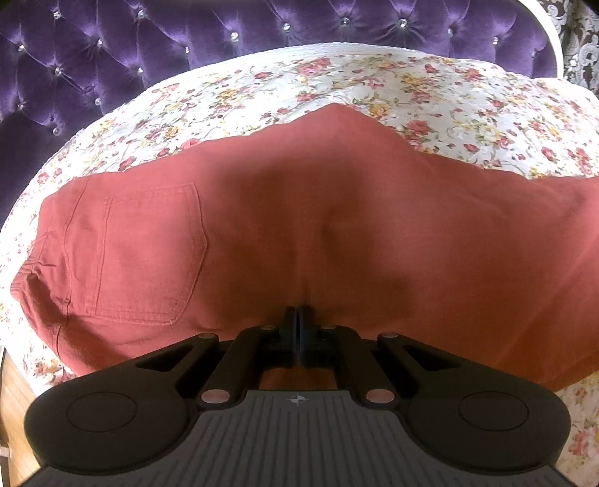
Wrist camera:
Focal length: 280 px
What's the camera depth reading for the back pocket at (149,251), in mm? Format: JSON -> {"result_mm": 181}
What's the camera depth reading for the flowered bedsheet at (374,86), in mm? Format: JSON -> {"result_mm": 294}
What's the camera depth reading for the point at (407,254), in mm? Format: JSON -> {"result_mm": 159}
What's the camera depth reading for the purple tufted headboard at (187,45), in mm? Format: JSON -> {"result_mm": 389}
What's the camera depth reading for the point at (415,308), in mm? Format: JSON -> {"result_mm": 145}
